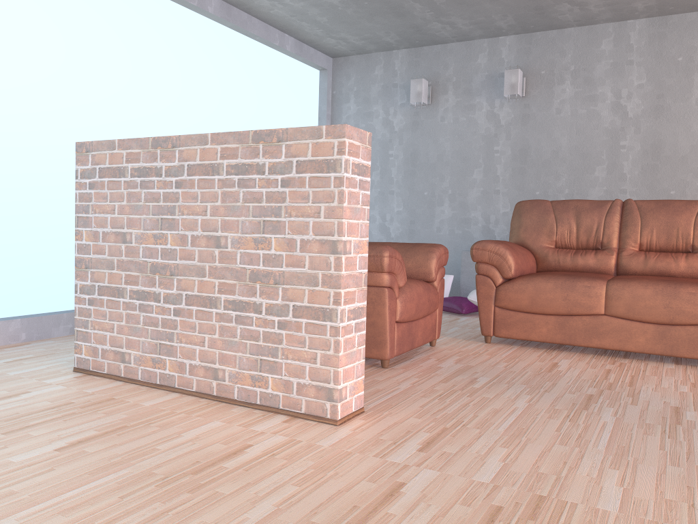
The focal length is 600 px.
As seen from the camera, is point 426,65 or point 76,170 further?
point 426,65

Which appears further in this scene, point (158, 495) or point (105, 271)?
point (105, 271)

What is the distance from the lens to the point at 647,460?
1.89 metres

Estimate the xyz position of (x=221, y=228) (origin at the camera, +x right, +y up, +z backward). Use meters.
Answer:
(-0.50, 0.13, -2.36)

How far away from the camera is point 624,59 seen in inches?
196

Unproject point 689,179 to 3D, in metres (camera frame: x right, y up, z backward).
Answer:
(2.69, 0.65, -4.77)

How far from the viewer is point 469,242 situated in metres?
5.64

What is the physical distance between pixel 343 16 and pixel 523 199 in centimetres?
221

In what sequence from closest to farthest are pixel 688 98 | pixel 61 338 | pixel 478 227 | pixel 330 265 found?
1. pixel 330 265
2. pixel 61 338
3. pixel 688 98
4. pixel 478 227

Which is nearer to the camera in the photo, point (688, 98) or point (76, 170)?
point (76, 170)

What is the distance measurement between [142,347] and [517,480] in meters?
1.65

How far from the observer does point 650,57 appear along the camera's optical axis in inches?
192

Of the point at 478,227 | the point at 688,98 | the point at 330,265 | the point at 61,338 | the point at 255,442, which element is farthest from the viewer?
the point at 478,227

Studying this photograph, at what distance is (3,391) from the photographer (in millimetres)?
2439

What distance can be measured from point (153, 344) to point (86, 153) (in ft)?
3.05

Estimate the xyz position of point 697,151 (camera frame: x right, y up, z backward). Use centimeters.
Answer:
(273, 87, -474)

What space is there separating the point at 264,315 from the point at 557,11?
3879 millimetres

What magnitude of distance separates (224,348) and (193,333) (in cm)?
17

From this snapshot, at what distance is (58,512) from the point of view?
4.72ft

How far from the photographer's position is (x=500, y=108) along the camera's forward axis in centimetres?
546

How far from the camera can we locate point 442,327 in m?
4.42

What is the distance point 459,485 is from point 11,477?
3.98 ft

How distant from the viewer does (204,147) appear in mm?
2393
